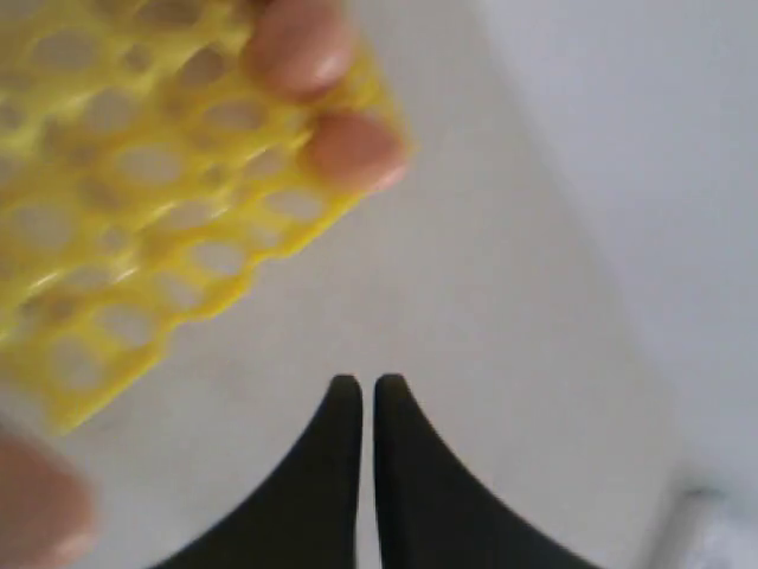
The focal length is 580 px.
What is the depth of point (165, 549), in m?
0.26
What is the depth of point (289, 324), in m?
0.30
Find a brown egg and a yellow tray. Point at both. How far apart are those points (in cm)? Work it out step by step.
Brown egg: pixel (299, 52), depth ≈ 24.1 cm
Yellow tray: pixel (154, 180), depth ≈ 24.5 cm
Difference across the image ≈ 8.0 cm
Depth difference = 24.5 - 24.1 = 0.4 cm
Distance = sqrt(difference across the image^2 + depth difference^2) = sqrt(8.0^2 + 0.4^2) = 8.0 cm
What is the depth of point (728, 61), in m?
0.35
